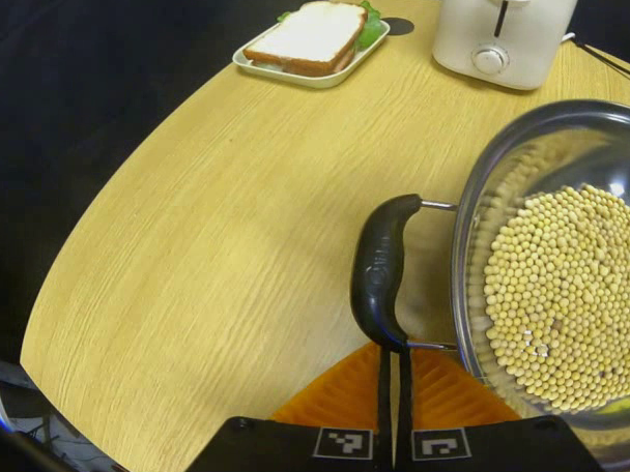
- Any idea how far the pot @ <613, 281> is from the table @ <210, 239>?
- 283 millimeters
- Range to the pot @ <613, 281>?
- 160 millimeters
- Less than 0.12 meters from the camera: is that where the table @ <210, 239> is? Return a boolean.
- False
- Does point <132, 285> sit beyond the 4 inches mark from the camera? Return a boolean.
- True
